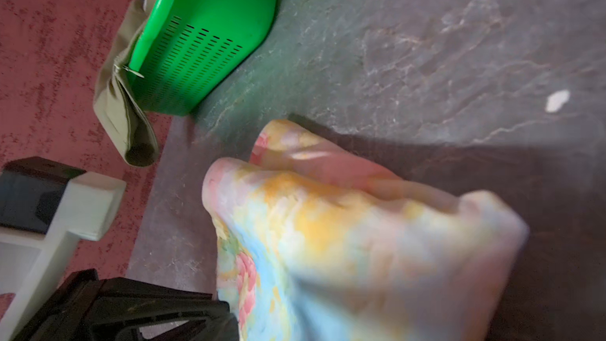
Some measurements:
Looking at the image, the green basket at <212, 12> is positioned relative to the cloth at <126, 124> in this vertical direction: up.
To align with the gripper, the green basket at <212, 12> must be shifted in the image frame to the right.
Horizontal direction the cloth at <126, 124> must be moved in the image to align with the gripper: right.
